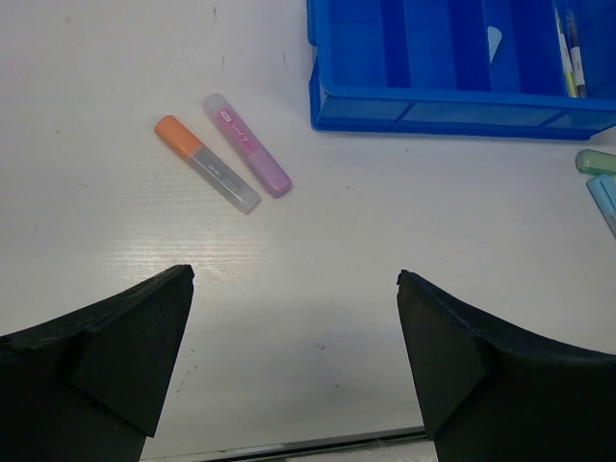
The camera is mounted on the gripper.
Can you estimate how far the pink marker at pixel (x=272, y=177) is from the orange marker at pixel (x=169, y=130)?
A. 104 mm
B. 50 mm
A. 104 mm
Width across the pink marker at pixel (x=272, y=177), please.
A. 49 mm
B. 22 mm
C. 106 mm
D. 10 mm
B. 22 mm
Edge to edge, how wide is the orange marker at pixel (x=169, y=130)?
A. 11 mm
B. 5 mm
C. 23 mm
C. 23 mm
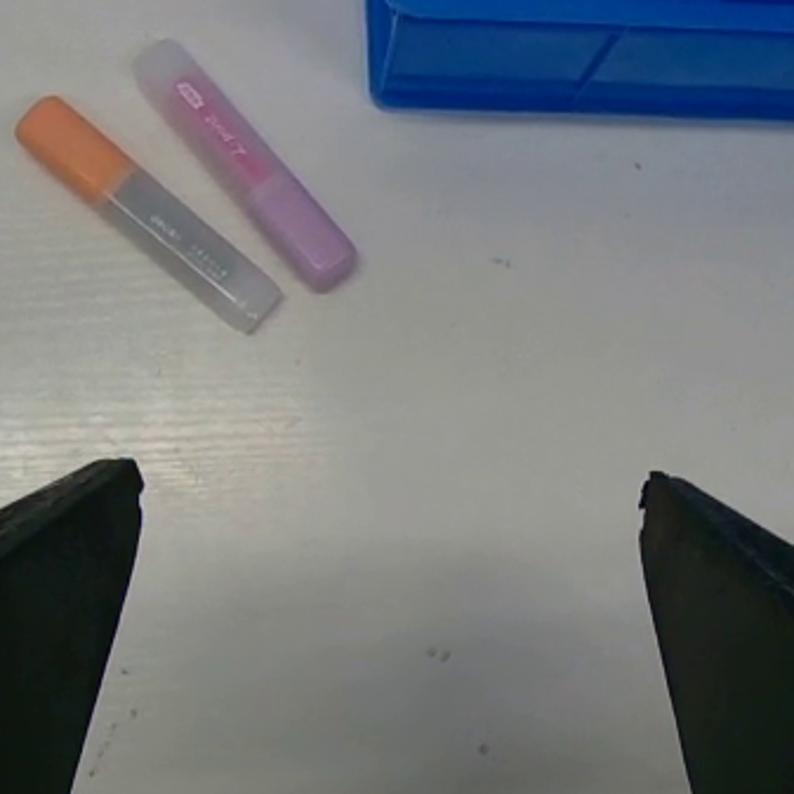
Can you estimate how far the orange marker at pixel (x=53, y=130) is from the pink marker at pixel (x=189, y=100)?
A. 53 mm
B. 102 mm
A. 53 mm
